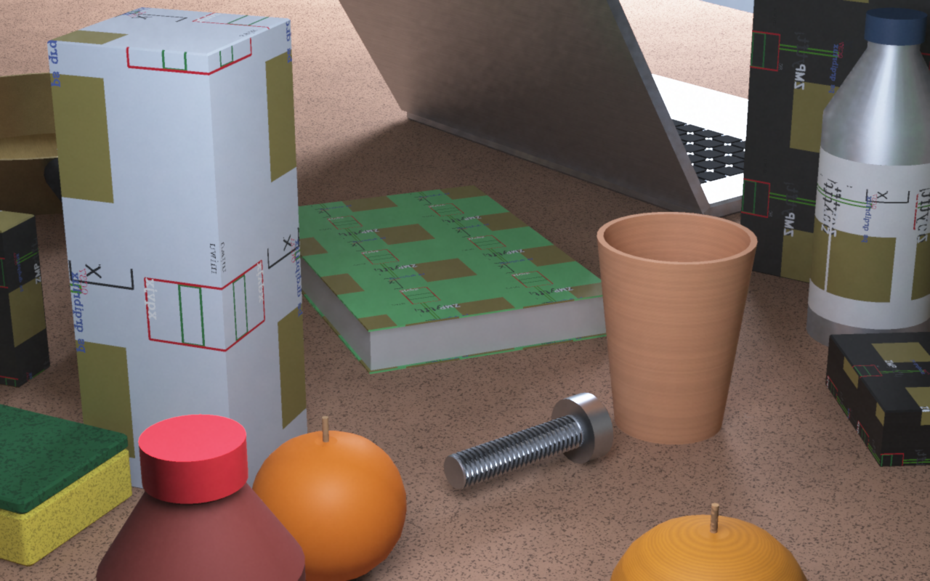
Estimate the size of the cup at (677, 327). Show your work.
Physical span ≈ 11.1 cm
Edges: (677, 212), (677, 444)
Apparent span = 444 − 212 = 232 px
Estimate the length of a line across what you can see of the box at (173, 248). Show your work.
Physical span ≈ 10.2 cm
Edges: (66, 253), (299, 243)
Apparent span = √((299 − 66)² + (253 − 243)²) = 233 px
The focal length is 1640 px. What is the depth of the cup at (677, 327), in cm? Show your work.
Distance from the camera = focal length × physical span ÷ apparent span = 1640 × 11.1 ÷ 232 = 78.5 cm
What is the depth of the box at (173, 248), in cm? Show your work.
Distance from the camera = focal length × physical span ÷ apparent span = 1640 × 10.2 ÷ 233 = 71.8 cm
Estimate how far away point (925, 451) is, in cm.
73.8
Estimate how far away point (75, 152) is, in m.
0.67
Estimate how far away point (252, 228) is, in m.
0.69
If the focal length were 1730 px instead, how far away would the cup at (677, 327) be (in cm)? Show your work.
Distance from the camera = focal length × physical span ÷ apparent span = 1730 × 11.1 ÷ 232 = 82.8 cm
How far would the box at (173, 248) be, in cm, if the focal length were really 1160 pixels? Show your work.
Distance from the camera = focal length × physical span ÷ apparent span = 1160 × 10.2 ÷ 233 = 50.8 cm
